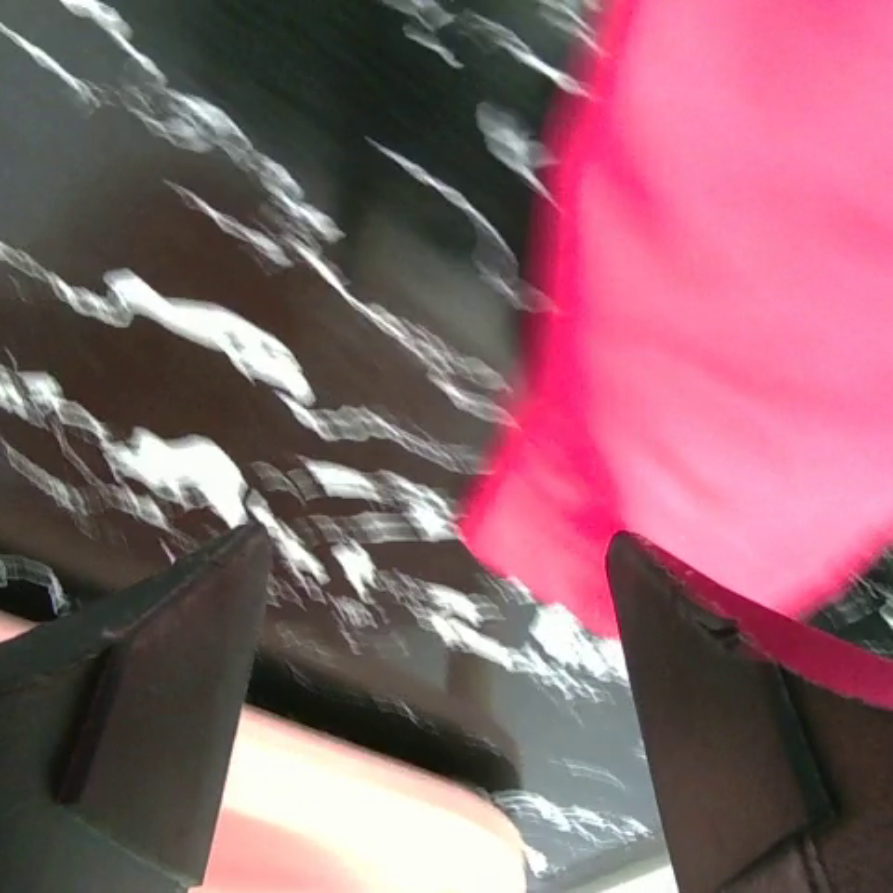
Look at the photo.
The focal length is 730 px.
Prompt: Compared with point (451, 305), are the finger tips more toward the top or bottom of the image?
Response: The finger tips are closer to the bottom edge than point (451, 305).

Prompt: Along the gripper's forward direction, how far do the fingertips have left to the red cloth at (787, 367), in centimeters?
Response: That'd be 5.3 centimeters.

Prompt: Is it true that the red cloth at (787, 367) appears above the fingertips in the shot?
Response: Yes.

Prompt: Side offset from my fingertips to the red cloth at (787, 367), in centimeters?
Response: About 8.7 centimeters to the right.

